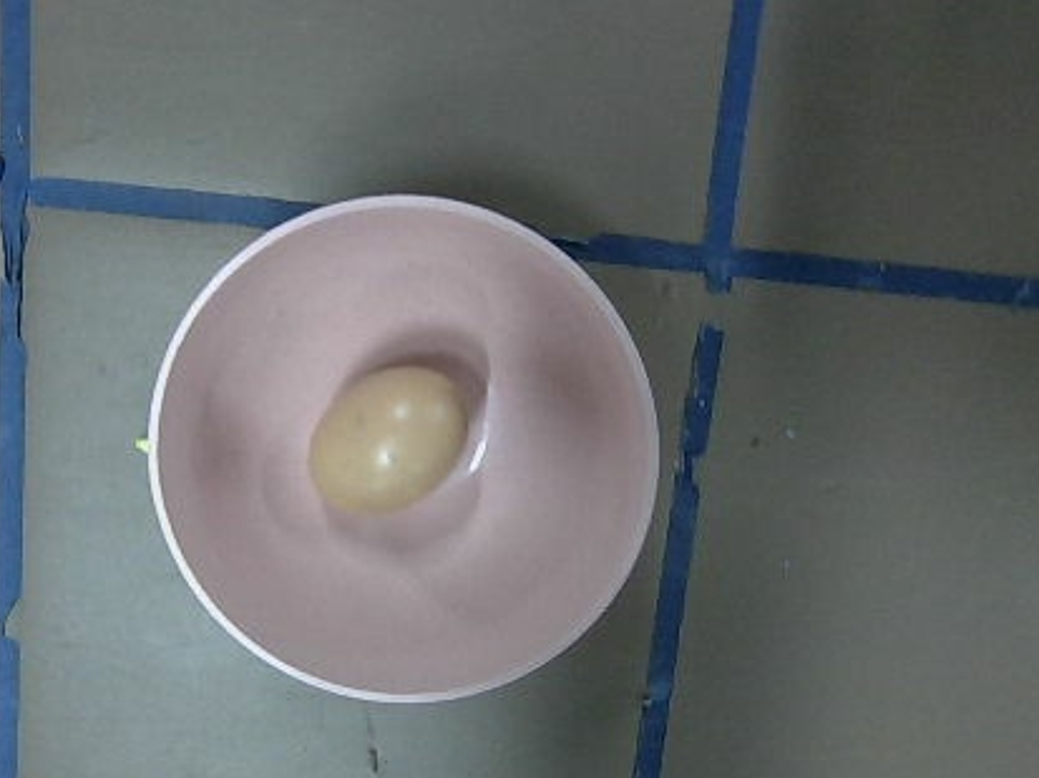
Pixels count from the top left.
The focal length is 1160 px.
Accounting for perspective, the smaller of the egg at pixel <388, 439> and the pink bowl at pixel <428, 603> is the egg.
Along the image's vertical axis, the pink bowl at pixel <428, 603> is displaced from the egg at pixel <388, 439> in this direction: down.
